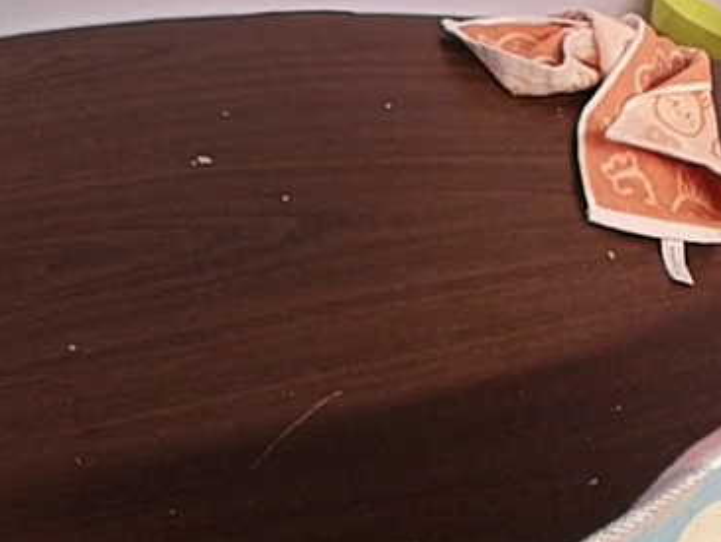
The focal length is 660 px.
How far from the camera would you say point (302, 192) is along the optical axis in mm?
372

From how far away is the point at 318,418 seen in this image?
0.28 meters

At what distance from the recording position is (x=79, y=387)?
0.27 m

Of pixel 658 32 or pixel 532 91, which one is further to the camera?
pixel 658 32

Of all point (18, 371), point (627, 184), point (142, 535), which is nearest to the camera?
point (142, 535)

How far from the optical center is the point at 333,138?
0.41 metres

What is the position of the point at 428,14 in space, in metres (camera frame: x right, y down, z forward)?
(0.058, -0.227, 0.557)

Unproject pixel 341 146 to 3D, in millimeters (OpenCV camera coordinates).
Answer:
(-12, -77, 407)

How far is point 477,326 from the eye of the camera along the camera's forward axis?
1.090 ft

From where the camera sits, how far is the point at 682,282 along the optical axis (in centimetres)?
38.9

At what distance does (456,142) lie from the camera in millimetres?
432

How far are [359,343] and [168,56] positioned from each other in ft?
0.87

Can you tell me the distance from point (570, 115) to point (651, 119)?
6.7 cm

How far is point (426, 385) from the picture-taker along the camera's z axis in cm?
30.3

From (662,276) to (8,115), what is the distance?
42.5cm

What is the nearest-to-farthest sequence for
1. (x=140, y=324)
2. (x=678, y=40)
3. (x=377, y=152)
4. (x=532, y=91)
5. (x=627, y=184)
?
(x=140, y=324) < (x=377, y=152) < (x=627, y=184) < (x=532, y=91) < (x=678, y=40)

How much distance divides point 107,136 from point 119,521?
0.767 feet

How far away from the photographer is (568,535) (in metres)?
0.26

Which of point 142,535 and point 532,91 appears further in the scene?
point 532,91

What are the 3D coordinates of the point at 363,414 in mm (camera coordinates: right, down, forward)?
(1, 63, 286)

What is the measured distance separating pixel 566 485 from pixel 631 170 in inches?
10.06

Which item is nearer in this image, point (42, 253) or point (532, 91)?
point (42, 253)

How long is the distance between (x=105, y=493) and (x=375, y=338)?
5.65 inches
